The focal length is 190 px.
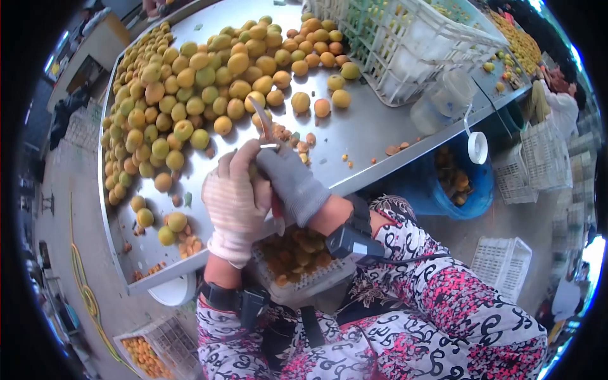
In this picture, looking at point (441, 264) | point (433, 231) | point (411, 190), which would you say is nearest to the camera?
point (441, 264)

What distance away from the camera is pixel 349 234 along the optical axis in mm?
201

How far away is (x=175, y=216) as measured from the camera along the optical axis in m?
0.32

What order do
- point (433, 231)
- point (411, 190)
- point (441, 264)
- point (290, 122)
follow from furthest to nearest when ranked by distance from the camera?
point (433, 231)
point (411, 190)
point (290, 122)
point (441, 264)

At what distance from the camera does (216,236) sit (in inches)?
9.04

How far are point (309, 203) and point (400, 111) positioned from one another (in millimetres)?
349

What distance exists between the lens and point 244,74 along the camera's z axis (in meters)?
0.35

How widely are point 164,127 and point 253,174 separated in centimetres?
30.0

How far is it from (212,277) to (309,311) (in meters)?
0.25

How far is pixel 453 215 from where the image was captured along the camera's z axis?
42.8 cm

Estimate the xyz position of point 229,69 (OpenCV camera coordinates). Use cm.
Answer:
(-18.0, -26.0, 32.5)

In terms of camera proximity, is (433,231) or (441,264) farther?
(433,231)

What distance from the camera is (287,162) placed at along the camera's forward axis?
0.22 metres

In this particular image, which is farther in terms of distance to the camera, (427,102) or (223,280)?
(427,102)

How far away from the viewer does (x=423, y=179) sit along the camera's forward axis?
0.48 metres

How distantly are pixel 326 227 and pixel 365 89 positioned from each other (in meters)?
0.36

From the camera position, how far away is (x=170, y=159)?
12.81 inches

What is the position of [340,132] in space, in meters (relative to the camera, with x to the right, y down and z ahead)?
(0.056, -0.126, 0.401)

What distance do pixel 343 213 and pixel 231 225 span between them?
0.14 metres

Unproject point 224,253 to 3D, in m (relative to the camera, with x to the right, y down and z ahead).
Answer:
(-0.116, 0.080, 0.222)

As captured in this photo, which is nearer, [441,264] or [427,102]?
[441,264]

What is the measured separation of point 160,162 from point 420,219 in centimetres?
98.4

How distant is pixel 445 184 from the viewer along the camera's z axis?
22.51 inches
